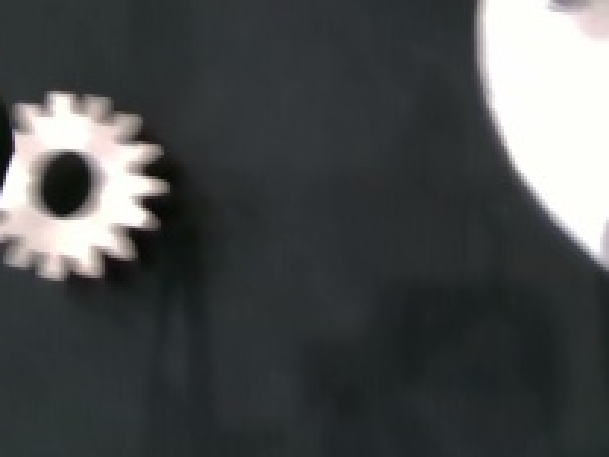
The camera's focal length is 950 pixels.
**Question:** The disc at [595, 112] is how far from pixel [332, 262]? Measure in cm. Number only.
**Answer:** 7.1

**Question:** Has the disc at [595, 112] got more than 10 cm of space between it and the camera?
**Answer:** yep

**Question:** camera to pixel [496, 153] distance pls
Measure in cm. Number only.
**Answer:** 22.9

